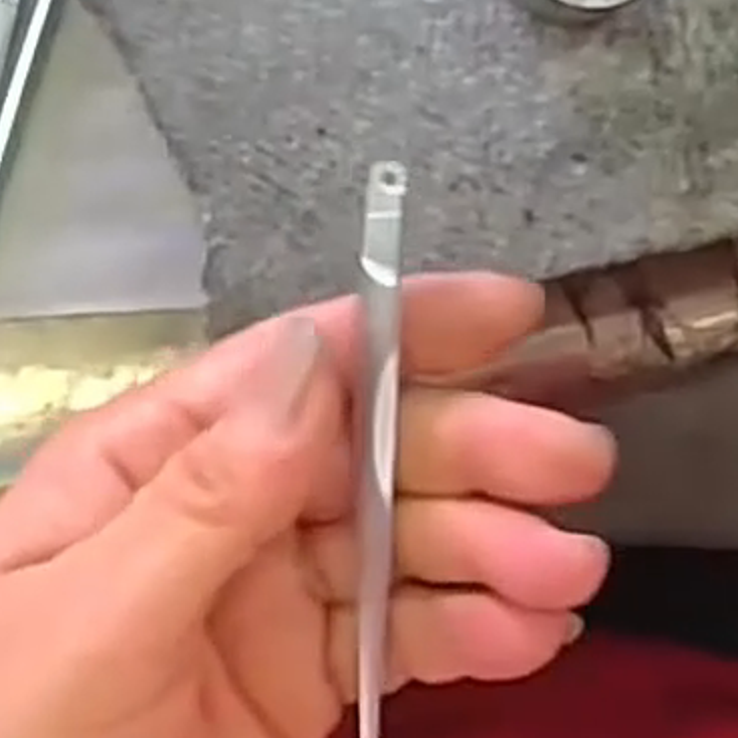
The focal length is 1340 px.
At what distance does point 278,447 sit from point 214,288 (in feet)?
0.279

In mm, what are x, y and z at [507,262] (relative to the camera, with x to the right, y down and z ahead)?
(31, -24, 299)

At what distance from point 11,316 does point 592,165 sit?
0.152 metres

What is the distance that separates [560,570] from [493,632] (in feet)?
0.061

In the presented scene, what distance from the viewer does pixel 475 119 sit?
0.295 meters

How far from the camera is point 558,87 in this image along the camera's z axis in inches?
11.66

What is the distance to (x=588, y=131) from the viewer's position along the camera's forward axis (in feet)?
0.976

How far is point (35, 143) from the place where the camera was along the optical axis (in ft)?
1.107

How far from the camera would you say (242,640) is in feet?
0.808

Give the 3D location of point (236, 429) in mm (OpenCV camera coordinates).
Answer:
(-22, 10, 220)

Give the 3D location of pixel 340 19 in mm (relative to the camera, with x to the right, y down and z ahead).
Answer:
(-6, -77, 288)

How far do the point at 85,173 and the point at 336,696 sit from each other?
15.4cm

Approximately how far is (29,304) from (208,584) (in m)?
0.153

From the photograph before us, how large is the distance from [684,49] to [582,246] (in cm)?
5.0

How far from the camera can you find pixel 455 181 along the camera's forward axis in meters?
0.296

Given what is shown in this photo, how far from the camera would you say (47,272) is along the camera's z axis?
0.343 metres

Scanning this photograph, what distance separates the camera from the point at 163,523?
212 millimetres

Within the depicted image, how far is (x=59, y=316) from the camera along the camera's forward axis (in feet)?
1.130
